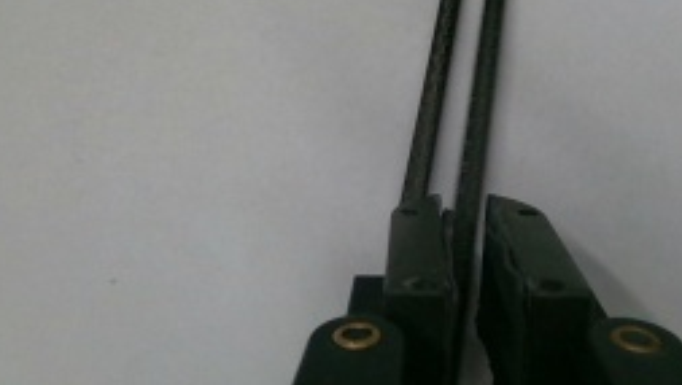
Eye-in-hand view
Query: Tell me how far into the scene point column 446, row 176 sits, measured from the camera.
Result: 4.2 inches.
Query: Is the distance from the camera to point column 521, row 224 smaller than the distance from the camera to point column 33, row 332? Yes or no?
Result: Yes.
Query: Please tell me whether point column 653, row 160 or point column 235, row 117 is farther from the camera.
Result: Point column 235, row 117.
